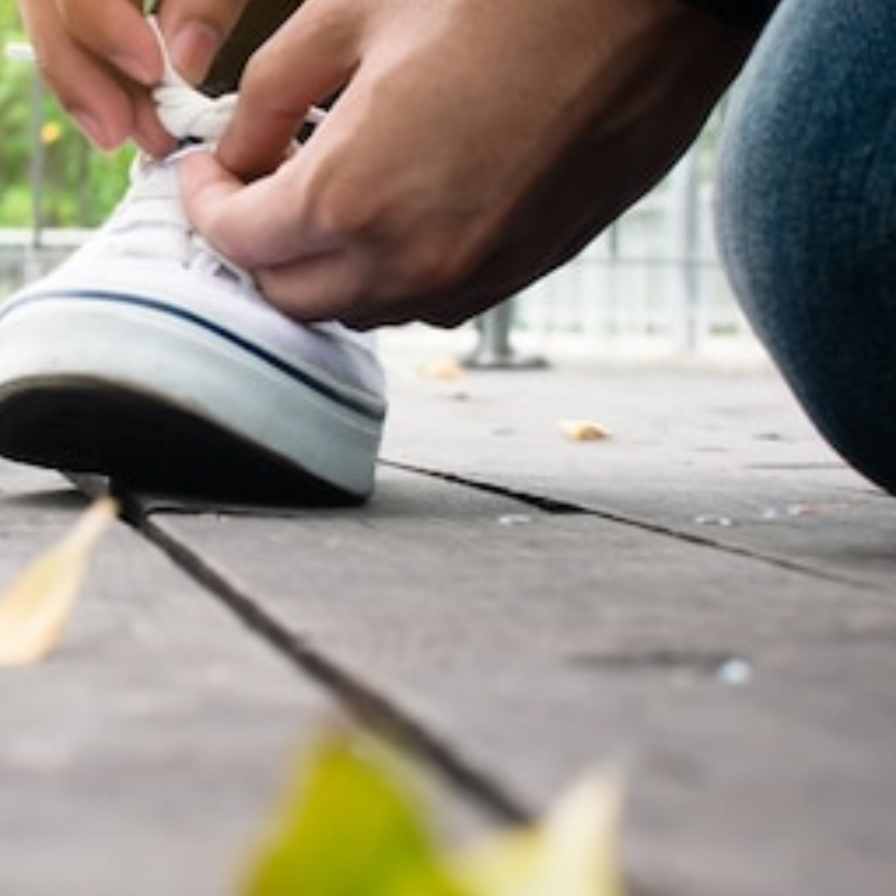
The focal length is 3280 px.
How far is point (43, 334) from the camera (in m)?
0.854
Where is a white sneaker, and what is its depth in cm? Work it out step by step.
Pixel: (176, 362)
Endpoints: (19, 292), (376, 449)
Span in the image = sqrt((376 - 19)^2 + (449 - 292)^2) = 390 px
True span ≈ 10.2 cm
Distance = focal length * true span / span in the image = 3280 * 10.2 / 390 = 85.8 cm
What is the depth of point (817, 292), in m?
0.821
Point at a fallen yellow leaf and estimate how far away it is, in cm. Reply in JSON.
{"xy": [449, 894], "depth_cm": 45.4}
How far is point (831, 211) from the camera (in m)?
0.809
